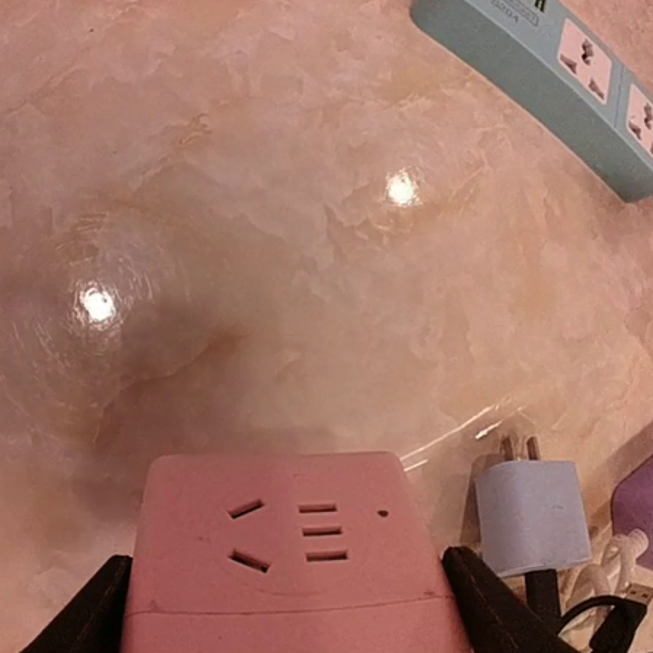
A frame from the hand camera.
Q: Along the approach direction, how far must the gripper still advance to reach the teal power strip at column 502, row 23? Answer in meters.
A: 0.149 m.
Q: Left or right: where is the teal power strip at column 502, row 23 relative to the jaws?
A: Right.
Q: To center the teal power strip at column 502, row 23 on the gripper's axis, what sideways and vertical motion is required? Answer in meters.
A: Right by 0.091 m; up by 0.122 m.
